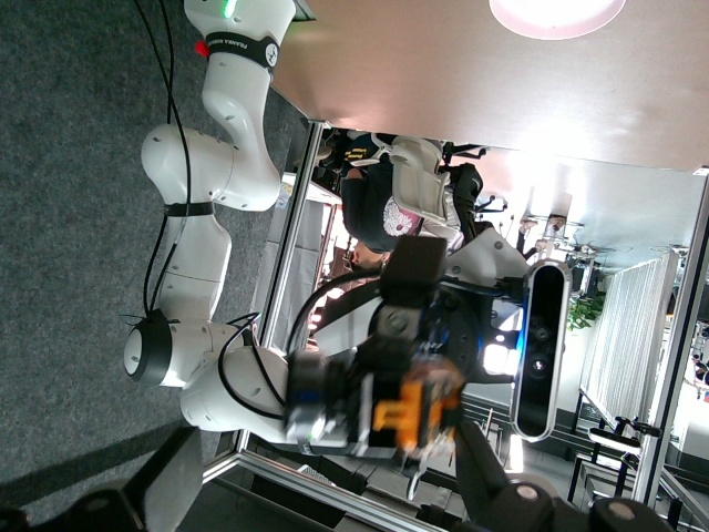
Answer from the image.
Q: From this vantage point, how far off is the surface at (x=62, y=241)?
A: 80.3 centimeters
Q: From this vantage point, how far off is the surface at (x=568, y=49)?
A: 76.1 centimeters
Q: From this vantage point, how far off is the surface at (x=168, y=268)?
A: 64.1 centimeters
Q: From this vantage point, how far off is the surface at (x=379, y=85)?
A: 109.3 centimeters
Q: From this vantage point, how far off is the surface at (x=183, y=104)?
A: 99.3 centimeters
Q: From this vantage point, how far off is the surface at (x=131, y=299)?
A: 99.0 centimeters
